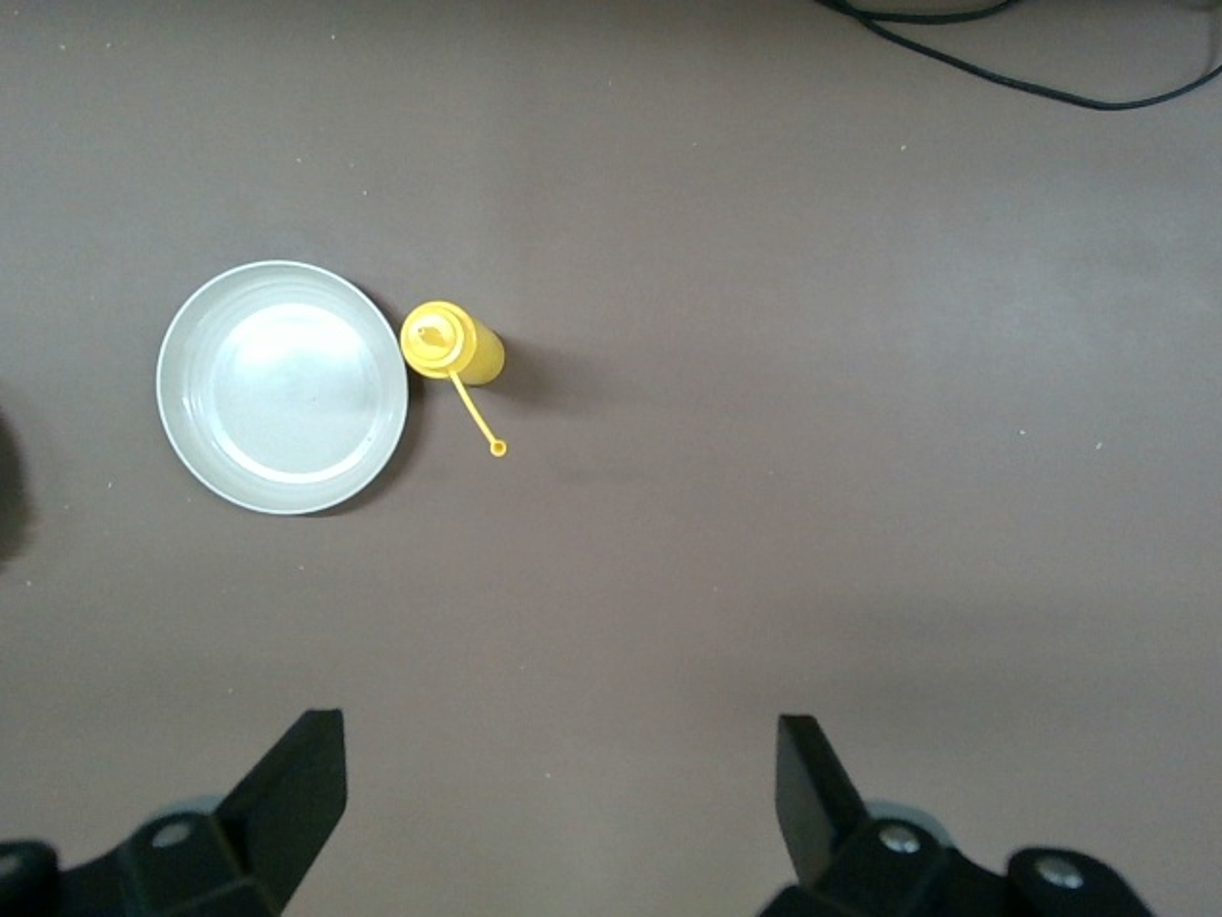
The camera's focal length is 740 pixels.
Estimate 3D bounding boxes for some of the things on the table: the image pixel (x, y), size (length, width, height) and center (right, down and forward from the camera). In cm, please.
1. yellow squeeze bottle: [440, 339], [9.5, 4.9, 15.2], [-10.2, -5.3, 52.8] cm

